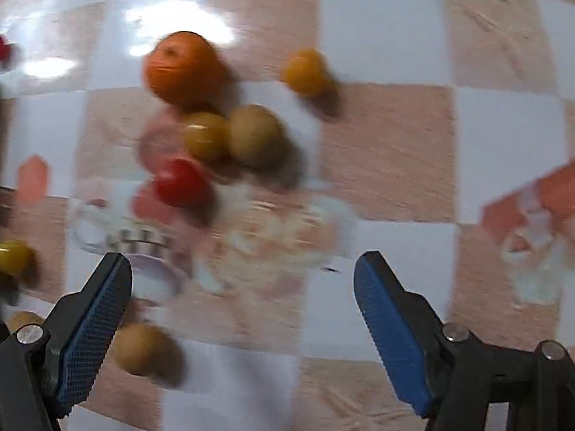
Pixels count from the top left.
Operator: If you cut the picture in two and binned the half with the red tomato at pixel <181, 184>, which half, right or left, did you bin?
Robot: left
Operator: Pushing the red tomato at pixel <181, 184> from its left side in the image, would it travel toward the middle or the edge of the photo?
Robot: the middle
